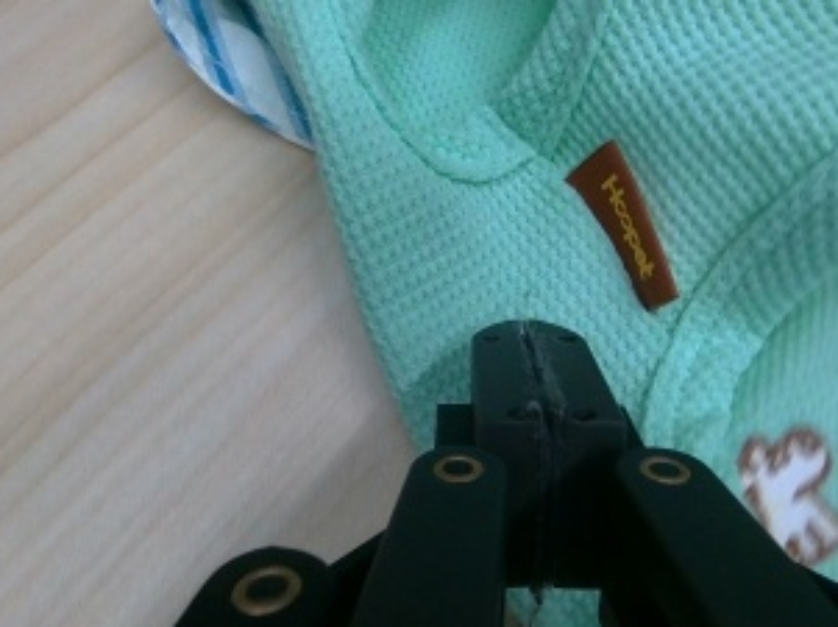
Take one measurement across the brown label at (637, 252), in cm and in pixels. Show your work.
Actual span ≈ 3.0 cm
Endpoints: (590, 157), (664, 304)
Span in the image = √((664 - 590)² + (304 - 157)²) = 165 px
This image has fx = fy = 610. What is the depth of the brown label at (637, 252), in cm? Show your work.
Depth = focal length · actual span / span in the image = 610 · 3.0 / 165 = 11.1 cm
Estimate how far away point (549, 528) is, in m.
0.08
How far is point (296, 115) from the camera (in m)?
0.13
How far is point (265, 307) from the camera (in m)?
0.12
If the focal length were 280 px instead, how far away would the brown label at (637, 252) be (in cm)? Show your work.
Depth = focal length · actual span / span in the image = 280 · 3.0 / 165 = 5.1 cm
